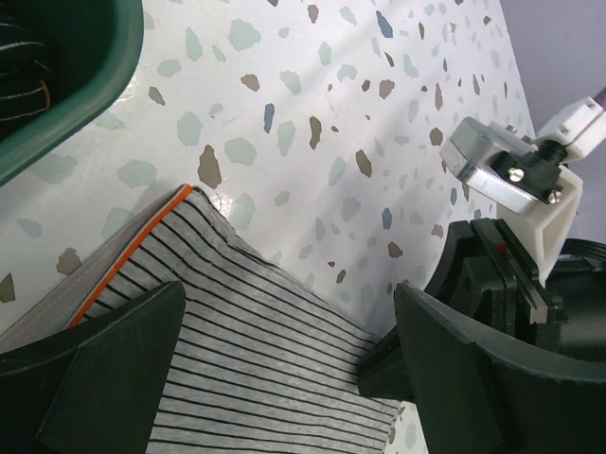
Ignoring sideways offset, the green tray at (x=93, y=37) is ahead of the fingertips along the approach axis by six millimetres.
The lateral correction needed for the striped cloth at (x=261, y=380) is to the left.
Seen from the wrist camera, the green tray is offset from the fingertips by forty millimetres to the left.
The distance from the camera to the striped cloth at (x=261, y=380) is two hundred two millimetres.
